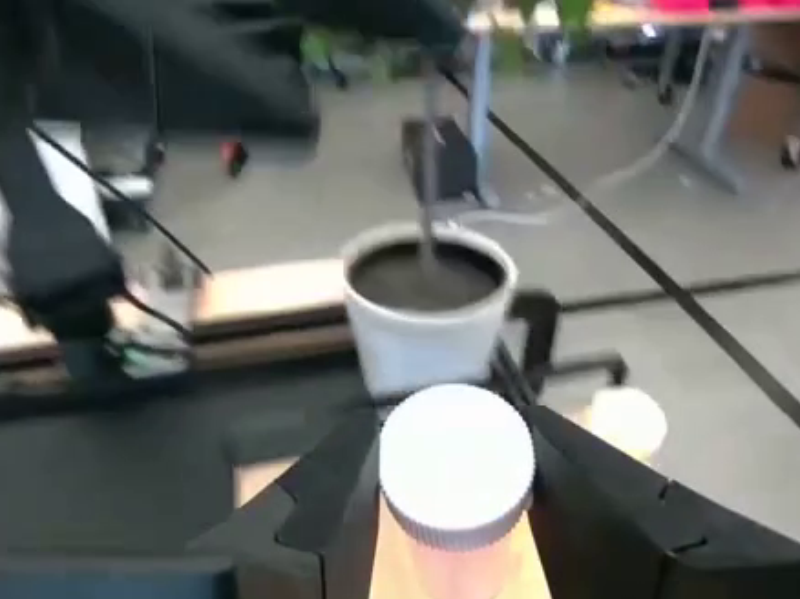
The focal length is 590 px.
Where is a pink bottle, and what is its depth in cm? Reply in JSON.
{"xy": [453, 437], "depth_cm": 9.9}
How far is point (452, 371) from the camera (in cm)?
43.1
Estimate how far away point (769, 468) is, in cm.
149.9
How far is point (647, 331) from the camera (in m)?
1.93
